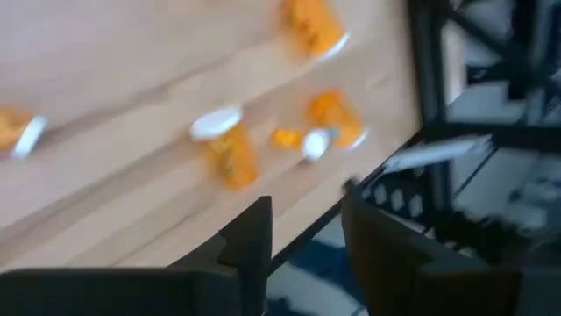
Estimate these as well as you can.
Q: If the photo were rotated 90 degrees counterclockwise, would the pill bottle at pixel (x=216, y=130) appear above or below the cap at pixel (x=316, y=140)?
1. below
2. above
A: 1. below
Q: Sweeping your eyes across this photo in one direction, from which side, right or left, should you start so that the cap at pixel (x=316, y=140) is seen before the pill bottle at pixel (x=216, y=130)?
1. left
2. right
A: 2. right
